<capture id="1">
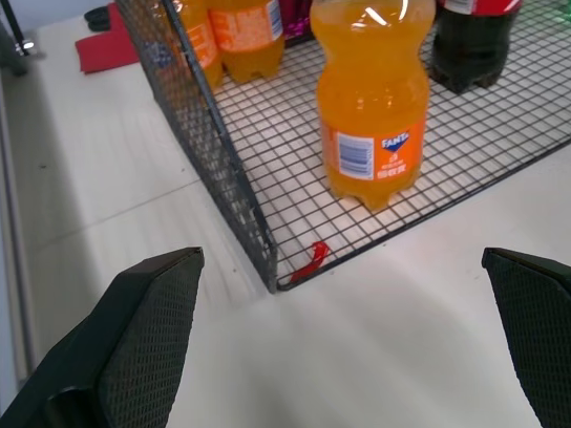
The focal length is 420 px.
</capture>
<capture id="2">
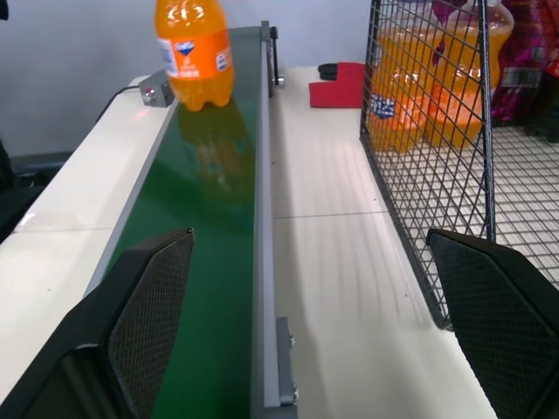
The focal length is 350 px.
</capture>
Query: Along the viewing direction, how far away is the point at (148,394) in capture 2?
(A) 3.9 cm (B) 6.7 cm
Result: B
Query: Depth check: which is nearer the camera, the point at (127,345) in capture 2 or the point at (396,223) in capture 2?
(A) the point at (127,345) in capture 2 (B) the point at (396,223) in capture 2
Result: A
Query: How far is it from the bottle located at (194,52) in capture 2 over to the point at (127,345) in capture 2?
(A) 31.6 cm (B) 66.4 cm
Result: A
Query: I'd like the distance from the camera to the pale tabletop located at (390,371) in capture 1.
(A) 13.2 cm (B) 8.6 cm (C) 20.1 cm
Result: C
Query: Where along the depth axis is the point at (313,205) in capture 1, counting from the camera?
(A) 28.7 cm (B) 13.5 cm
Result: A
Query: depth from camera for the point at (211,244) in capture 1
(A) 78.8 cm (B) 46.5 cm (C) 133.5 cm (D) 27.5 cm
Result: D
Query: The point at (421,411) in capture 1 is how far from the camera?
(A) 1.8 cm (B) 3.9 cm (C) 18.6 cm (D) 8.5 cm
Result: C
